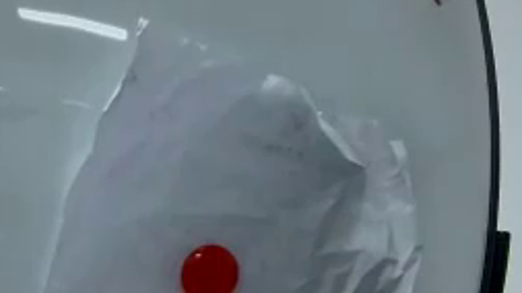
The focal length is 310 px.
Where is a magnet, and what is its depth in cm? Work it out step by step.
Pixel: (211, 275)
Opposite edges: (180, 275), (238, 275)
Span in pixels = 238 - 180 = 58 px
True span ≈ 3.0 cm
Depth = focal length · true span / span in pixels = 310 · 3.0 / 58 = 16.0 cm
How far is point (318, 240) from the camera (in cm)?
17.6
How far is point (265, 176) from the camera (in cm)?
16.5
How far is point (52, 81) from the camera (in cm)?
13.0
